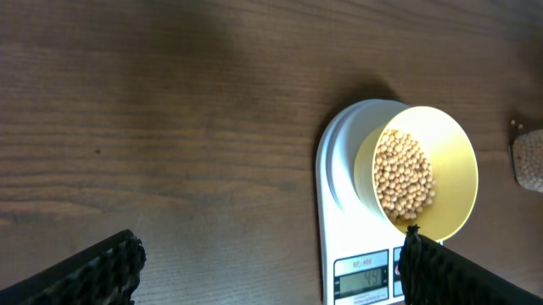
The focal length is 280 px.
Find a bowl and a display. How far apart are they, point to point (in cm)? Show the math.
Bowl: at (425, 122), depth ≈ 26.0 cm
Display: at (355, 282), depth ≈ 28.0 cm
Offset across the image ≈ 17.3 cm
Depth offset = 28.0 − 26.0 = 2.0 cm
Distance = √(offset across the image² + depth offset²) = √(17.3² + 2.0²) = 17.4 cm
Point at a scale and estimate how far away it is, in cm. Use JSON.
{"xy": [361, 241], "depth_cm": 28.1}
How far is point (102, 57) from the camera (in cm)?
24.2
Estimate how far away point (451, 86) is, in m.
0.376
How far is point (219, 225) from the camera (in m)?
0.260
